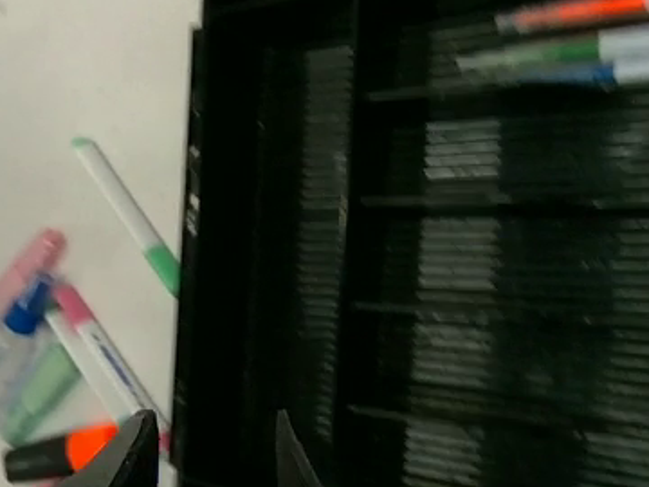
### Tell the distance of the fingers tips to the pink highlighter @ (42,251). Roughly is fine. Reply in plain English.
About 32 centimetres from the pink highlighter @ (42,251).

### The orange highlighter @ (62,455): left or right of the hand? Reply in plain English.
The orange highlighter @ (62,455)? left.

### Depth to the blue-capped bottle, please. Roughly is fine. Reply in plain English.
Roughly 45 centimetres from the viewpoint.

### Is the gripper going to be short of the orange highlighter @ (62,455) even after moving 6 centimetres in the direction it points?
yes

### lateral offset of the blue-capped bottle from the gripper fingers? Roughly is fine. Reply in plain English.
About 14 centimetres to the left.

